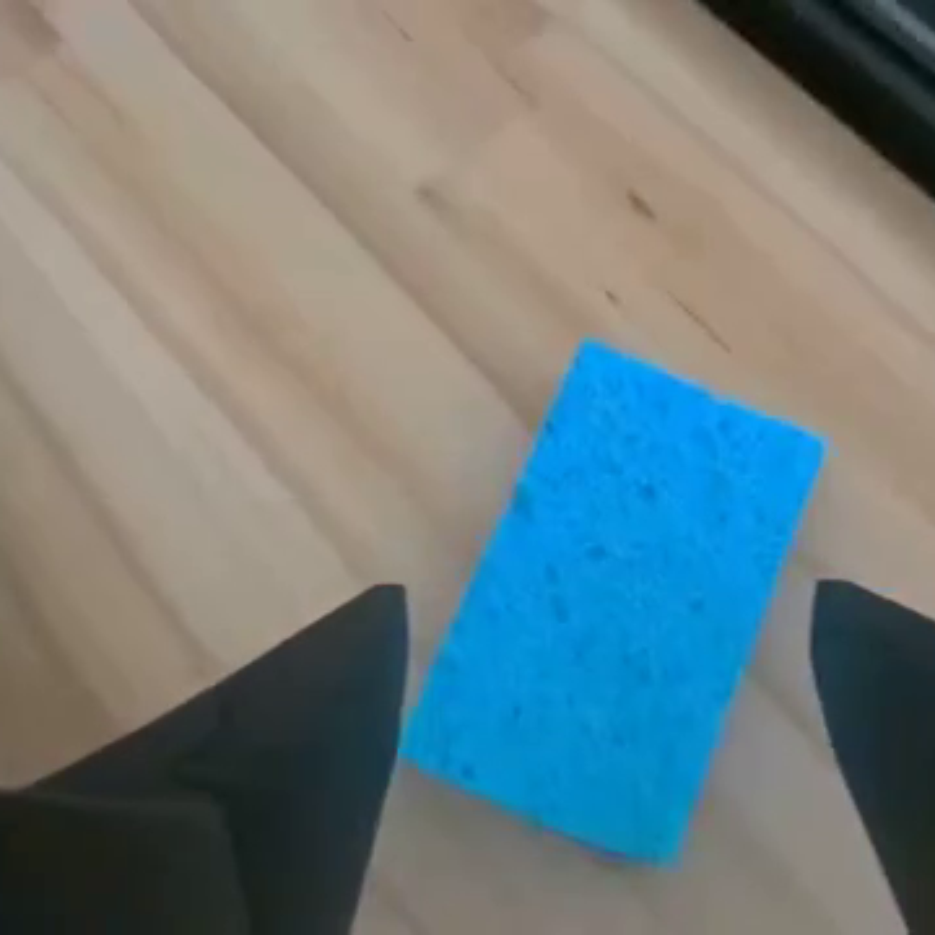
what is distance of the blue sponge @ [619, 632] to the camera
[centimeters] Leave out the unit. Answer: 18.0
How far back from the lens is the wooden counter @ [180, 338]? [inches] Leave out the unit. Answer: 8.5
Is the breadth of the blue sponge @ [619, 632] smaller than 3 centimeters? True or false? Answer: False
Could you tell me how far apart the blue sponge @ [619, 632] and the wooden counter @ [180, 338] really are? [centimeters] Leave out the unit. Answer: 13.4
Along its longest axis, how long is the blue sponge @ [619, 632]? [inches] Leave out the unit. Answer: 4.0
